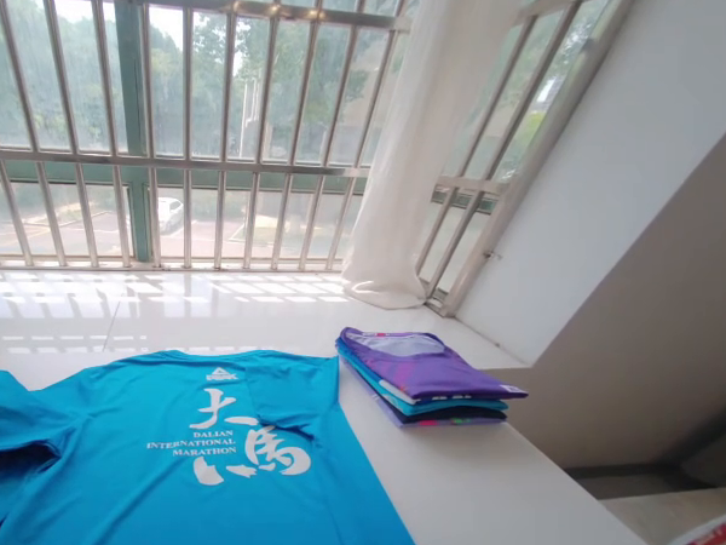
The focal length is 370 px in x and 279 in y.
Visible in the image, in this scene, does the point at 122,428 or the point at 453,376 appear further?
the point at 453,376

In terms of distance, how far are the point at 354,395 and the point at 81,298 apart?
109.0cm

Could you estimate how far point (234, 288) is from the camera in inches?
45.48

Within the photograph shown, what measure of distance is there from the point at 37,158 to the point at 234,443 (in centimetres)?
108.4

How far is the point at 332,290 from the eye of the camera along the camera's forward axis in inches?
48.72

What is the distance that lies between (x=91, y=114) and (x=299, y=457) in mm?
1216

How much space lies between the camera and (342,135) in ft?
3.985

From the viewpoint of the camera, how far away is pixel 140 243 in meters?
1.144

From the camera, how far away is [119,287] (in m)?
1.113

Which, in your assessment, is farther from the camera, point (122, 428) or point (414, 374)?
point (414, 374)

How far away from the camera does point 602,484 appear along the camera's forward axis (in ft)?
4.634

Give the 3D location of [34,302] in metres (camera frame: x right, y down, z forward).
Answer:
(-1.110, 0.109, 1.031)

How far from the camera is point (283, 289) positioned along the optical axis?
1184 millimetres

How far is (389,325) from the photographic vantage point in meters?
1.195

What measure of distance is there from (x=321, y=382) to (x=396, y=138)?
0.863 m

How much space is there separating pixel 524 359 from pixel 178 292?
100.7 cm

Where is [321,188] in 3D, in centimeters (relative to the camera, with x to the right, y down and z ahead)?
(-13.3, -33.7, 125.1)

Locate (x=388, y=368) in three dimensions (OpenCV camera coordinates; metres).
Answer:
(0.039, 0.187, 0.571)

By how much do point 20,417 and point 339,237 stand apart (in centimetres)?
113.5

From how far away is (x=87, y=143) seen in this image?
93.4 cm
